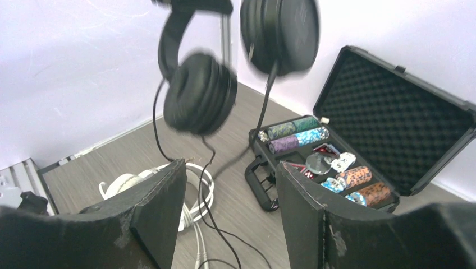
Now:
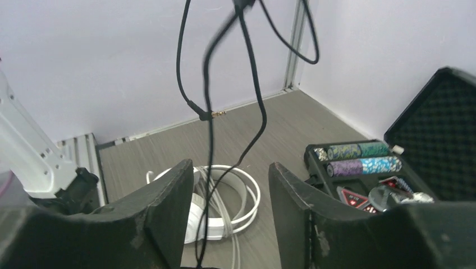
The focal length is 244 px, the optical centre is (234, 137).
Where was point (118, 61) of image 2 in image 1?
[45, 78]
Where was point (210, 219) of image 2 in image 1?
hidden
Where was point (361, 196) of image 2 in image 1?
[300, 165]
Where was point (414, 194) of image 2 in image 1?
[340, 155]
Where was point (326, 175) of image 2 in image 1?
[269, 153]
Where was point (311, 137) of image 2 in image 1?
[254, 123]
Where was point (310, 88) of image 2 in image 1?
[247, 78]
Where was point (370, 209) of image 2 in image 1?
[308, 174]
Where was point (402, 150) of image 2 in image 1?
[328, 120]
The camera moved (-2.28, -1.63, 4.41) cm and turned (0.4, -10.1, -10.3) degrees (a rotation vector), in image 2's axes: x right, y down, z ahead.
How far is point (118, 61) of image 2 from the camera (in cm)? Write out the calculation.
Match in image 1: (45, 78)
Lens distortion: small
Corrected for the turn = (45, 78) rotated by (-0.4, 10.1, 10.3) degrees = (118, 60)
Disparity in y = 60 - 61 = -1 px, too small to triangulate
Estimated depth ~ 63.5 cm
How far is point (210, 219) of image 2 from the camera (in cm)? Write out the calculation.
Match in image 1: hidden, so can't triangulate
Estimated depth ~ 44.4 cm
